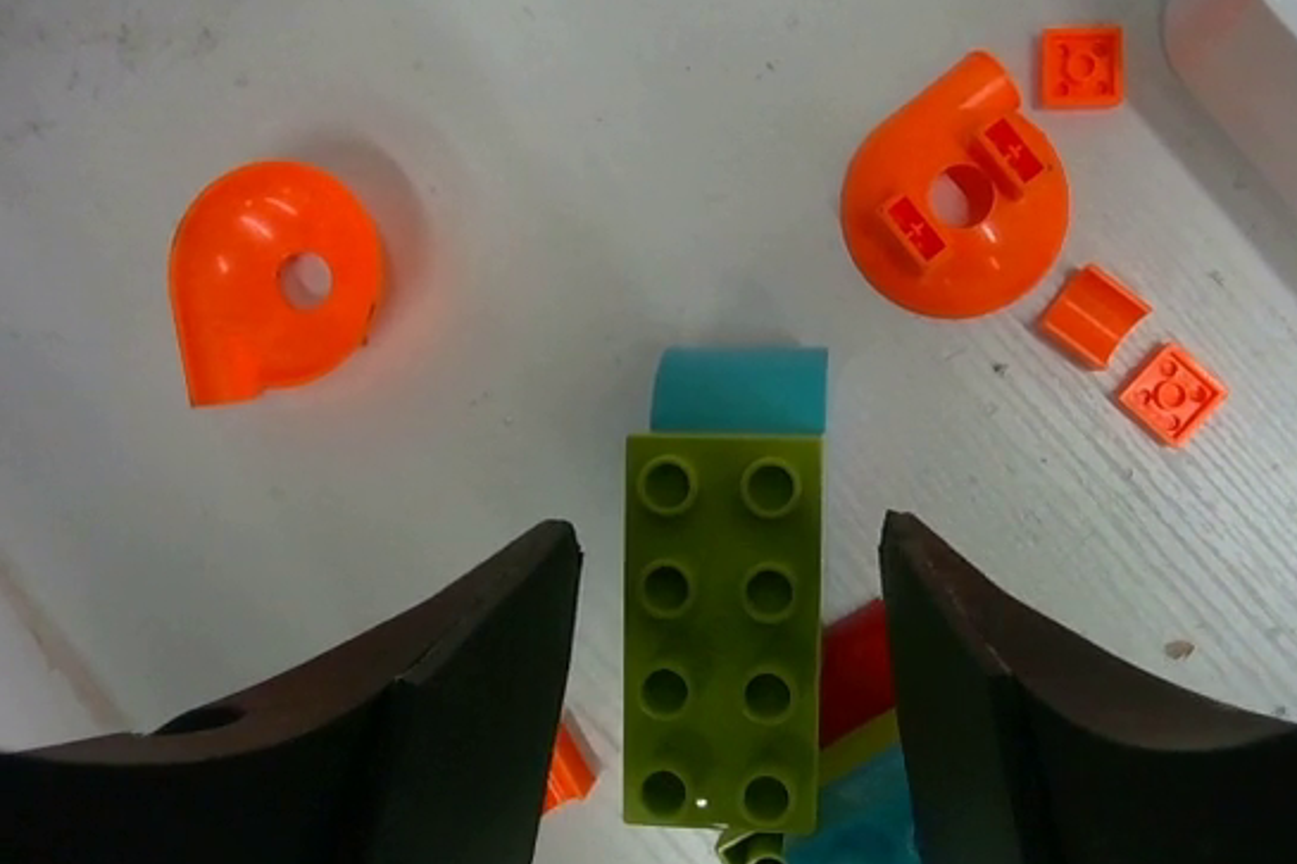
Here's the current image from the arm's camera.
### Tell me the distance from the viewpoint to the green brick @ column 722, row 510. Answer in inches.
Close to 5.8 in.

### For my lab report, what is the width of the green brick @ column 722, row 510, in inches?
About 1.2 in.

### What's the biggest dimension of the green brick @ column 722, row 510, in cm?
I'd say 6.1 cm.

